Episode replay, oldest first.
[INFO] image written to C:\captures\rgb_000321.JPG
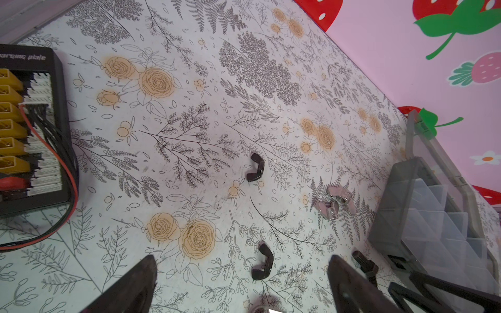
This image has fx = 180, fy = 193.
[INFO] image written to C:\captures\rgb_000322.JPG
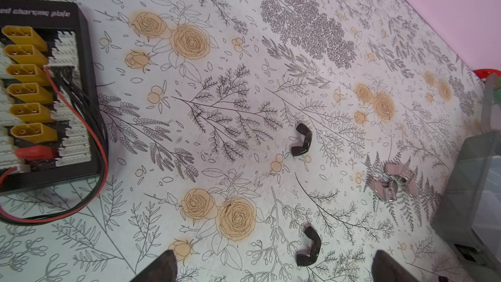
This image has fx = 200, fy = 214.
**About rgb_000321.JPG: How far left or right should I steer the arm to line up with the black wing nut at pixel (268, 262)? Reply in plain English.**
0.032 m to the right to line up with the black wing nut at pixel (268, 262).

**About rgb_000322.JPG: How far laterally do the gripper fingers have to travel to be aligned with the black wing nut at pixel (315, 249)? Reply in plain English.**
Should be 0.043 m to the right.

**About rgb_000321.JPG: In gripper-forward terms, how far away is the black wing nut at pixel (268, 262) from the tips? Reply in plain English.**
0.076 m.

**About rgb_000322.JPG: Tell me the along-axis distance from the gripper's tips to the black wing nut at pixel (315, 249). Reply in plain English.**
The black wing nut at pixel (315, 249): 0.083 m.

